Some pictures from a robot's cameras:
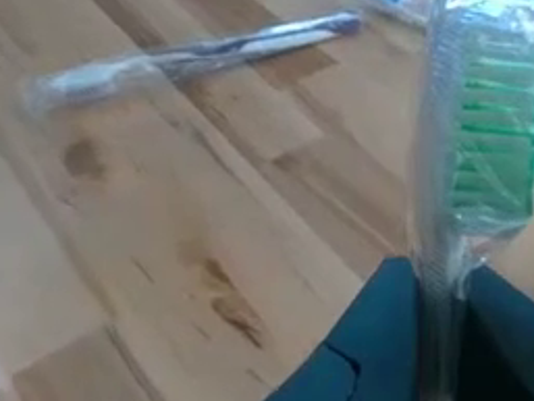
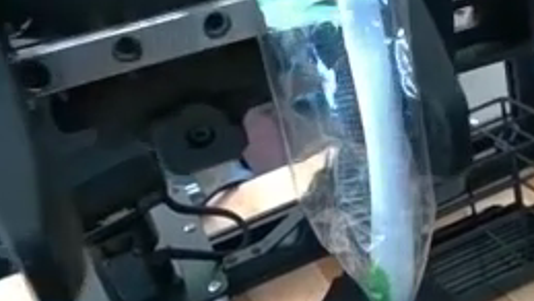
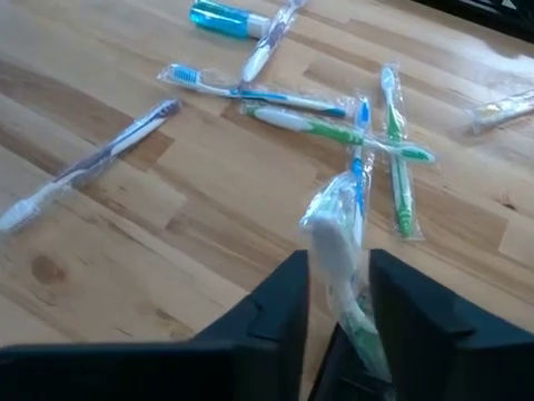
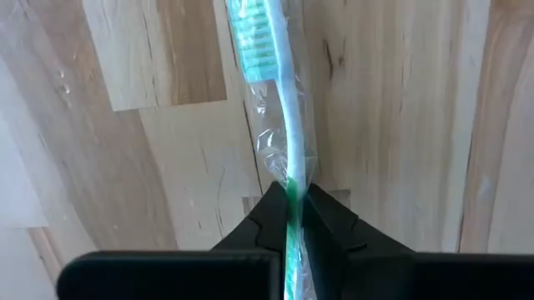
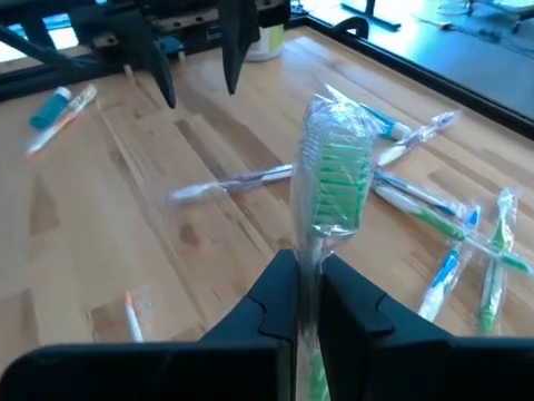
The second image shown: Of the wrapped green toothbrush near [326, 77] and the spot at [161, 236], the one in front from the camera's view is the wrapped green toothbrush near [326, 77].
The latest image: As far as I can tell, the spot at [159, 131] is twenty-one inches from the camera.
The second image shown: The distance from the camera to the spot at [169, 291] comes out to twenty inches.
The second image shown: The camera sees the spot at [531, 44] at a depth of seven inches.
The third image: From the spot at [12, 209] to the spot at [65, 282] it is three inches.
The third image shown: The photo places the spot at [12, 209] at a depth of thirteen inches.
